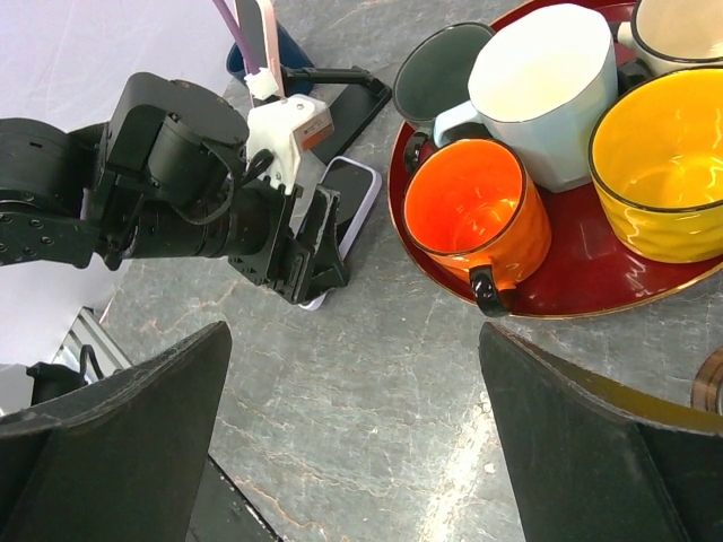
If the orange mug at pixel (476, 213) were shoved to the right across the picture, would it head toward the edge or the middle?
The edge.
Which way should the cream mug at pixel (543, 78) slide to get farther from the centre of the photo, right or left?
Right.
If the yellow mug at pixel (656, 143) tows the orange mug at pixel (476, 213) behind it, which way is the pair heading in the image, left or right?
Right.
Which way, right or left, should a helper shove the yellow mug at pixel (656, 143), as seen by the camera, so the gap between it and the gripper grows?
Right.
